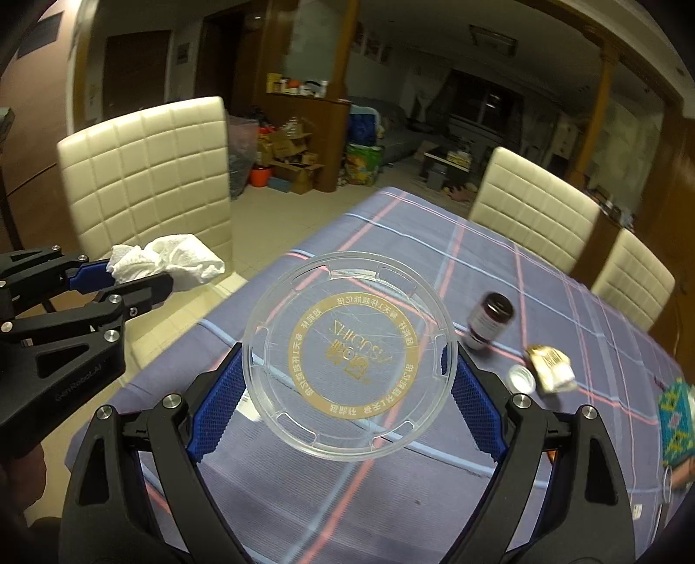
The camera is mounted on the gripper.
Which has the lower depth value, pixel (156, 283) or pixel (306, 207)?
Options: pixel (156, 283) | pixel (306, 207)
pixel (156, 283)
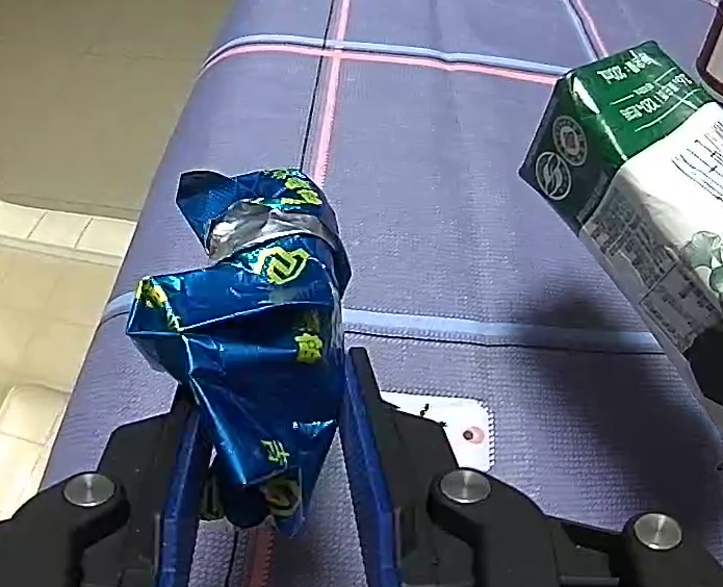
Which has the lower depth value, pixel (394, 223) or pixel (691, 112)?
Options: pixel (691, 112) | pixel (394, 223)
pixel (691, 112)
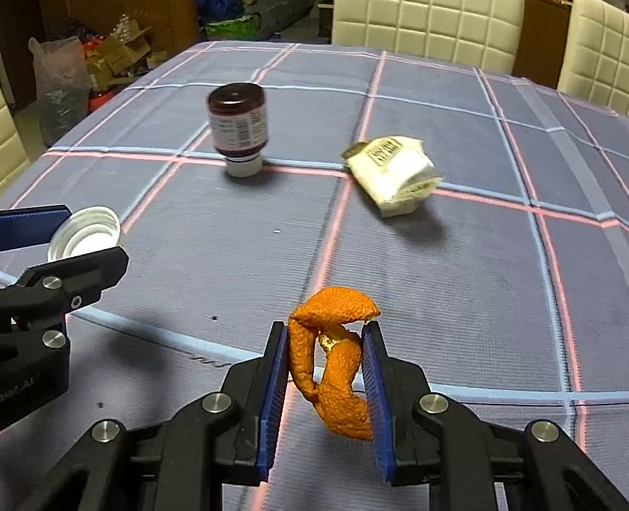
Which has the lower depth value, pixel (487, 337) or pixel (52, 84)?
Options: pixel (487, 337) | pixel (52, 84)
pixel (487, 337)
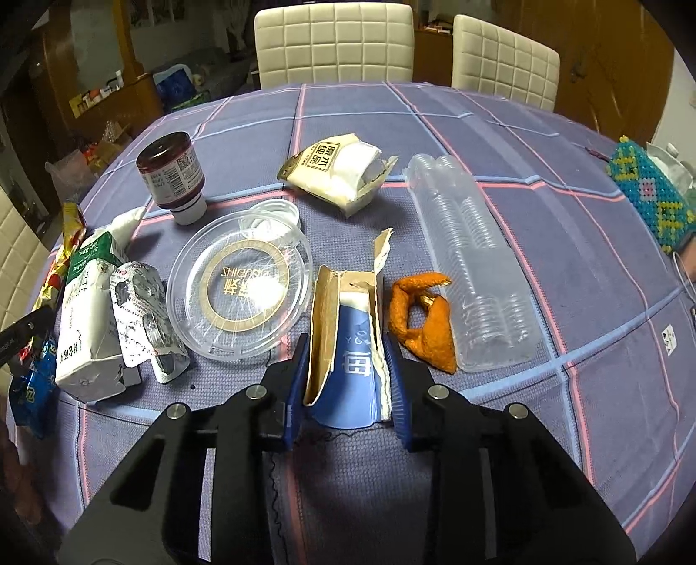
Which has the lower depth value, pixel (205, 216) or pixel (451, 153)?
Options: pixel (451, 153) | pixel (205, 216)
pixel (205, 216)
